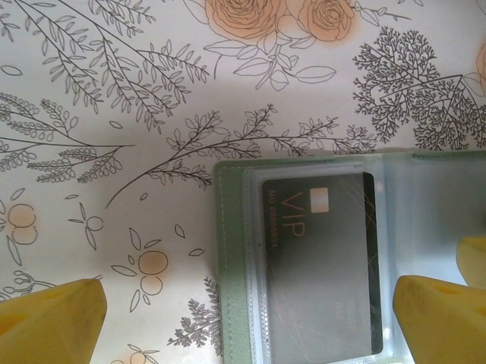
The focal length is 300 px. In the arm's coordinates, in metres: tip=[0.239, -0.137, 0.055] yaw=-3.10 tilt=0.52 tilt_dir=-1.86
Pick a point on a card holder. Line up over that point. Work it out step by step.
Card holder: pixel (231, 265)
Where the gripper would land: (235, 263)
Gap right in the image ≈ -0.001 m
Gap up in the image ≈ -0.001 m
Image right, in the arm's axes = (cos(yaw), sin(yaw)) = (cos(-3.10), sin(-3.10)) = (-0.999, -0.042)
Image up, in the arm's axes = (-sin(yaw), cos(yaw)) = (0.042, -0.999)
Move = gap right * image right + gap up * image up = -0.001 * (-0.999, -0.042) + (-0.001) * (0.042, -0.999) = (0.001, 0.001) m
Goal = tip + move = (0.239, -0.137) + (0.001, 0.001) = (0.240, -0.136) m
Length of the move = sqrt(0.001^2 + 0.001^2) = 0.001 m
Lined up before moving (within 0.02 m)? 0.001 < 0.02, so yes
